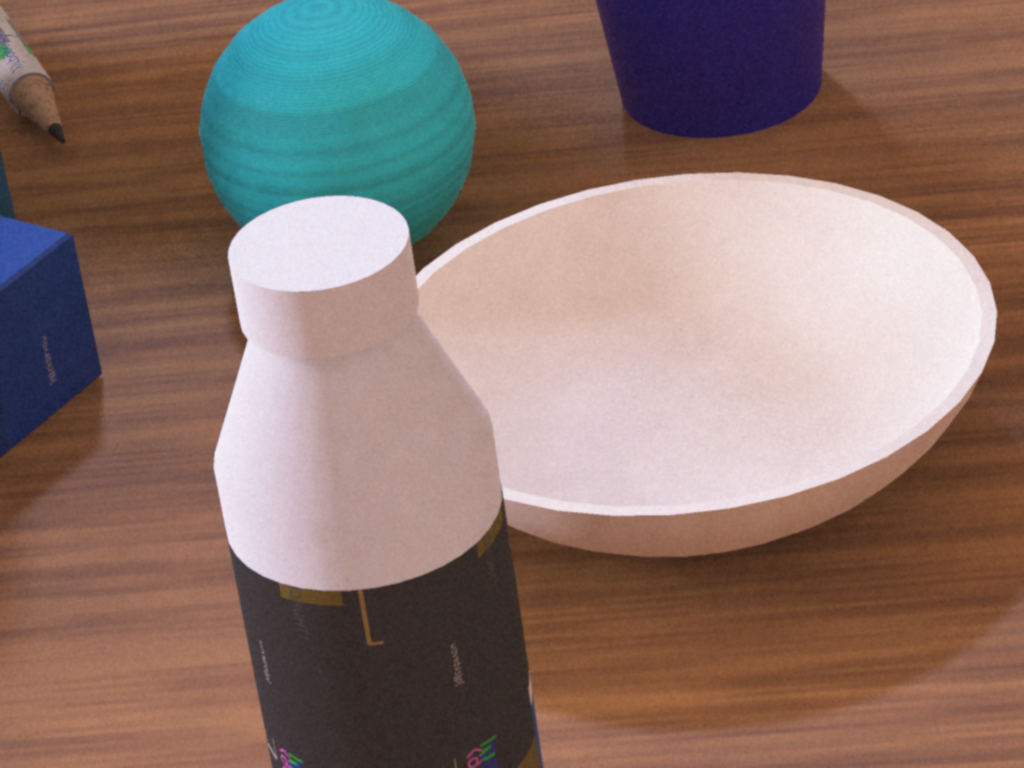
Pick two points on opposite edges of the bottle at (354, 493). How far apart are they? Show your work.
Actual size ≈ 4.7 cm
Edges: (223, 513), (498, 472)
Apparent size = √((498 - 223)² + (513 - 472)²) = 278 px
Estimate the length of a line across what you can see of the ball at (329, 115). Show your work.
Actual size ≈ 6.1 cm
Edges: (202, 102), (474, 130)
Apparent size = √((474 - 202)² + (130 - 102)²) = 273 px
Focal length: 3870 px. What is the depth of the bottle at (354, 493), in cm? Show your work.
Depth = focal length · actual size / apparent size = 3870 · 4.7 / 278 = 65.4 cm
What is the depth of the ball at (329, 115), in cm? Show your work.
Depth = focal length · actual size / apparent size = 3870 · 6.1 / 273 = 86.5 cm
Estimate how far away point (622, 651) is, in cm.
75.4
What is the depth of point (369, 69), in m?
0.851
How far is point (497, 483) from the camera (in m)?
0.660
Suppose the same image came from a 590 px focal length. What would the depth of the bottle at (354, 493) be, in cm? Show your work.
Depth = focal length · actual size / apparent size = 590 · 4.7 / 278 = 10.0 cm
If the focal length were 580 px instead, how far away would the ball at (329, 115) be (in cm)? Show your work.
Depth = focal length · actual size / apparent size = 580 · 6.1 / 273 = 13.0 cm
